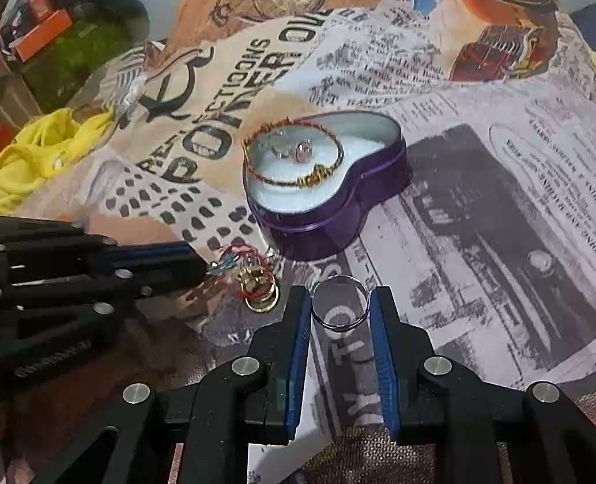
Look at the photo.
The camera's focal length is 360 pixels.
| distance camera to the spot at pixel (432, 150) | 21.9 cm. |
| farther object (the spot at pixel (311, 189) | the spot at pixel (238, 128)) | The spot at pixel (238, 128). |
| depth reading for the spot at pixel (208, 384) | 7.5 cm. |
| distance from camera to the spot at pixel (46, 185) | 25.2 cm. |
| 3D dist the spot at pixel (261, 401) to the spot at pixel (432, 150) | 19.9 cm. |
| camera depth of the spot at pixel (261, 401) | 7.4 cm. |
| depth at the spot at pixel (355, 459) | 11.9 cm. |
